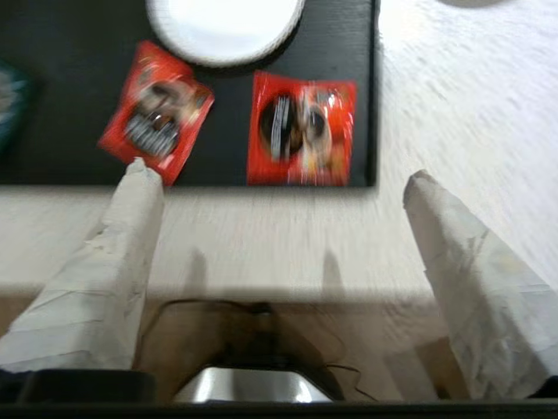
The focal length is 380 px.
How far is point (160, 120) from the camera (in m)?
0.264
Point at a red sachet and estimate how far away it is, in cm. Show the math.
Location: (155, 124)
Edge pixels: (121, 97), (198, 131)
Apparent span = √((198 − 121)² + (131 − 97)²) = 84 px
Real span ≈ 6.1 cm
Depth = focal length × real span / apparent span = 380 × 6.1 / 84 = 27.6 cm
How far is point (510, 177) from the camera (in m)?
0.236
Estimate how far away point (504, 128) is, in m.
0.234
